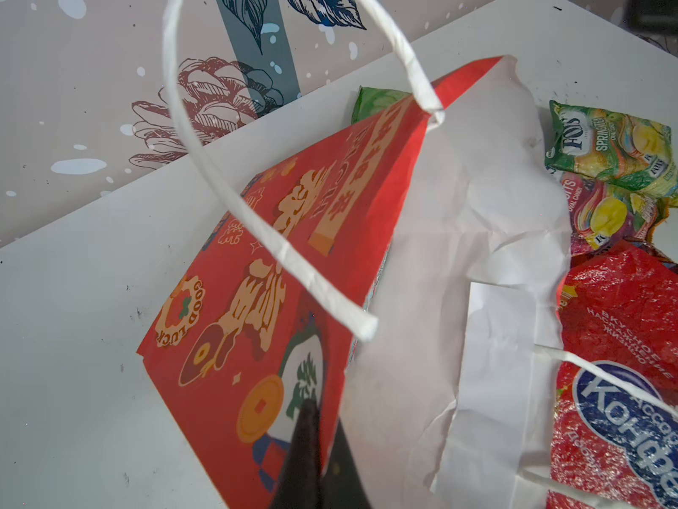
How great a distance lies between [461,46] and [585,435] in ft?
1.832

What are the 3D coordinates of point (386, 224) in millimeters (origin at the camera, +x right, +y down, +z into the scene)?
(14, -9, 90)

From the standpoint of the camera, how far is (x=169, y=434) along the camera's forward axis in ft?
0.978

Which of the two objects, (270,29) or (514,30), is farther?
(514,30)

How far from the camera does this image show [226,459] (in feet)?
0.359

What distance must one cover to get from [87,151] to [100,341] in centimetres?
25.9

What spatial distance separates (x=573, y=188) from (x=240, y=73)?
0.475 metres

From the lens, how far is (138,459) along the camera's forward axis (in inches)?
11.39

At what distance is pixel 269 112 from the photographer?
503mm

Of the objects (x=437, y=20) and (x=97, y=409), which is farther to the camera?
(x=437, y=20)

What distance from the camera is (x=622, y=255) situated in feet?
1.014

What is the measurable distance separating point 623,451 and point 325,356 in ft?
0.941

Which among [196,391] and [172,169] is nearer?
[196,391]

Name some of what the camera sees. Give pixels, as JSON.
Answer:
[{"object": "handle cord", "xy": [362, 323]}]

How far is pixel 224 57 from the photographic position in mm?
405

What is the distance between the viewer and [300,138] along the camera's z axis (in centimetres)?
45.6

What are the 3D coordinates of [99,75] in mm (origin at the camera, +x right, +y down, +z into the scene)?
(-308, -215, 338)

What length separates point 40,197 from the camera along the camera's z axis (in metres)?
0.396
